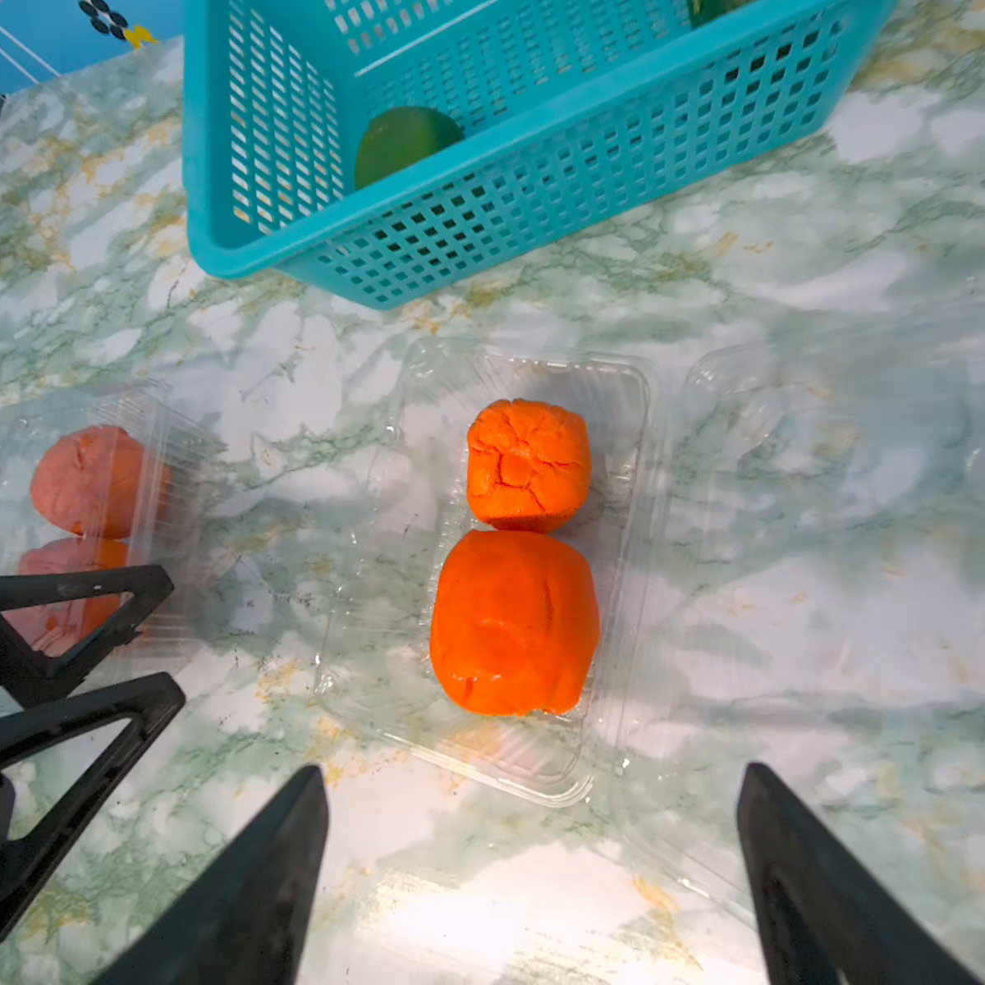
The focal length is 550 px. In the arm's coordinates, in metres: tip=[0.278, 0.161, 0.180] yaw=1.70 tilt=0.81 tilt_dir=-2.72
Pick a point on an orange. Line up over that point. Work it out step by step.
Orange: pixel (516, 624)
Spot straight below the gripper: (626, 719)
Error right in the picture ≈ -0.033 m
Error up in the picture ≈ 0.035 m
Picture right, in the arm's axes = (cos(yaw), sin(yaw)) = (cos(1.70), sin(1.70)) = (-0.129, 0.992)
Picture up, in the arm's axes = (-sin(yaw), cos(yaw)) = (-0.992, -0.129)
Move = error right × picture right + error up × picture up = -0.033 × (-0.129, 0.992) + 0.035 × (-0.992, -0.129) = (-0.030, -0.037) m
Target = tip + move = (0.278, 0.161) + (-0.030, -0.037) = (0.248, 0.124) m
Distance to move = √((-0.030)² + (-0.037)²) = 0.048 m
Lined up already (within 0.02 m)? 0.048 ≥ 0.02, so no
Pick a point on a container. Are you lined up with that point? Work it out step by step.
Container: pixel (380, 689)
Spot straight below the gripper: (626, 719)
Error right in the picture ≈ -0.128 m
Error up in the picture ≈ 0.010 m
Picture right, in the arm's axes = (cos(yaw), sin(yaw)) = (cos(1.70), sin(1.70)) = (-0.129, 0.992)
Picture up, in the arm's axes = (-sin(yaw), cos(yaw)) = (-0.992, -0.129)
Move = error right × picture right + error up × picture up = -0.128 × (-0.129, 0.992) + 0.010 × (-0.992, -0.129) = (0.007, -0.128) m
Target = tip + move = (0.278, 0.161) + (0.007, -0.128) = (0.285, 0.033) m
Distance to move = √(0.007² + (-0.128)²) = 0.128 m
Lined up (within 0.02 m)? 0.128 ≥ 0.02, so no
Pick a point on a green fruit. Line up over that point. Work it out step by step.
Green fruit: pixel (407, 135)
Spot straight below the gripper: (626, 719)
Error right in the picture ≈ -0.096 m
Error up in the picture ≈ 0.276 m
Picture right, in the arm's axes = (cos(yaw), sin(yaw)) = (cos(1.70), sin(1.70)) = (-0.129, 0.992)
Picture up, in the arm's axes = (-sin(yaw), cos(yaw)) = (-0.992, -0.129)
Move = error right × picture right + error up × picture up = -0.096 × (-0.129, 0.992) + 0.276 × (-0.992, -0.129) = (-0.261, -0.131) m
Target = tip + move = (0.278, 0.161) + (-0.261, -0.131) = (0.017, 0.030) m
Distance to move = √((-0.261)² + (-0.131)²) = 0.292 m
Lined up already (within 0.02 m)? 0.292 ≥ 0.02, so no
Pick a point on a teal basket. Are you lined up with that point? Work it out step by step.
Teal basket: pixel (604, 104)
Spot straight below the gripper: (626, 719)
Error right in the picture ≈ 0.013 m (measured in the arm's xy plane; from this camera angle, the point appears left of the landing spot)
Error up in the picture ≈ 0.215 m
Picture right, in the arm's axes = (cos(yaw), sin(yaw)) = (cos(1.70), sin(1.70)) = (-0.129, 0.992)
Picture up, in the arm's axes = (-sin(yaw), cos(yaw)) = (-0.992, -0.129)
Move = error right × picture right + error up × picture up = 0.013 × (-0.129, 0.992) + 0.215 × (-0.992, -0.129) = (-0.215, -0.015) m
Target = tip + move = (0.278, 0.161) + (-0.215, -0.015) = (0.063, 0.146) m
Distance to move = √((-0.215)² + (-0.015)²) = 0.216 m
Lined up (within 0.02 m)? 0.216 ≥ 0.02, so no
